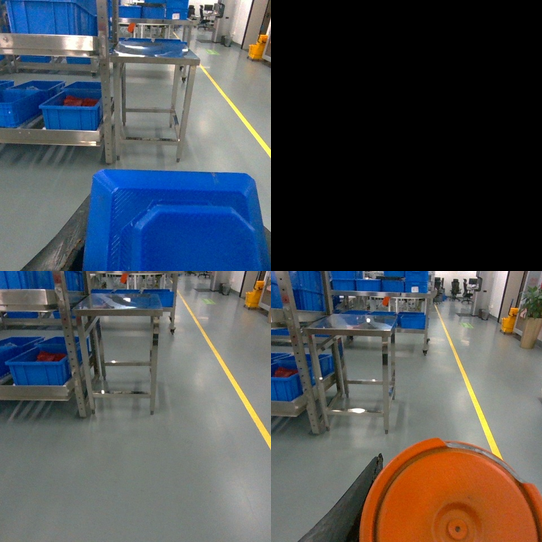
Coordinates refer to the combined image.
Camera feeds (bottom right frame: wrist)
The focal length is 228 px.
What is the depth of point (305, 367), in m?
1.47
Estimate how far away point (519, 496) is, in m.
0.07
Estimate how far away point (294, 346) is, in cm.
138.1
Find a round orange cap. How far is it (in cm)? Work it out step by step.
Pixel: (458, 491)
Opposite edges: (369, 490), (538, 490)
Span in pixels = 538 - 369 = 169 px
True span: about 5.3 cm
Distance = focal length * true span / span in pixels = 228 * 5.3 / 169 = 7.2 cm
